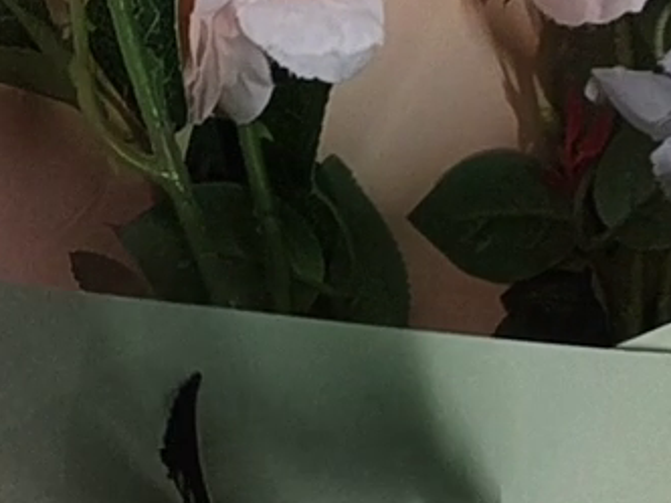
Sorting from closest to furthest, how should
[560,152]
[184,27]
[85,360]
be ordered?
[85,360], [184,27], [560,152]

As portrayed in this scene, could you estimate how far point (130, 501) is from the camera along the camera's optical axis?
0.090m

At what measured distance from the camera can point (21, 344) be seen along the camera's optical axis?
0.281ft

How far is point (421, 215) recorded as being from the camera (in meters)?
0.163

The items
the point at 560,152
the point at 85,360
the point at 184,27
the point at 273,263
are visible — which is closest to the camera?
the point at 85,360

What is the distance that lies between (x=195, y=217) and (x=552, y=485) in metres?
0.080

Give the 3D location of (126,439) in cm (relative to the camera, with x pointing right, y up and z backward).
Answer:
(-2.9, -2.5, -8.9)

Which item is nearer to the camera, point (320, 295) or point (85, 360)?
point (85, 360)

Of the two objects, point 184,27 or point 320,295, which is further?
point 320,295

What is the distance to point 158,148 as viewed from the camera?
12.3 cm

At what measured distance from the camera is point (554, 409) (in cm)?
9.6

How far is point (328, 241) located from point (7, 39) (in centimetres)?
7.7

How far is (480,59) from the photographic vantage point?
0.542 feet

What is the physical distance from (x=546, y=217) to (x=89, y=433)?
4.63 inches

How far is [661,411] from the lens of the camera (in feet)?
0.324

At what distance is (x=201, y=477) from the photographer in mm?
89

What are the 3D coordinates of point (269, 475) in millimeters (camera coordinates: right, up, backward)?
(-9, -30, -90)

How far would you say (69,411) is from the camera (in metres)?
0.088

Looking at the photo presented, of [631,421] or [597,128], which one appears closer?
[631,421]

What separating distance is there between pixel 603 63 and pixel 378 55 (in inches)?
2.07

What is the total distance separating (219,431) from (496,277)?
9.7 cm

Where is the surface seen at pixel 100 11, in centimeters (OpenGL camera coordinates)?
(-4.4, 4.4, -11.8)

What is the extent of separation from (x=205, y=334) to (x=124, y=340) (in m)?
0.011
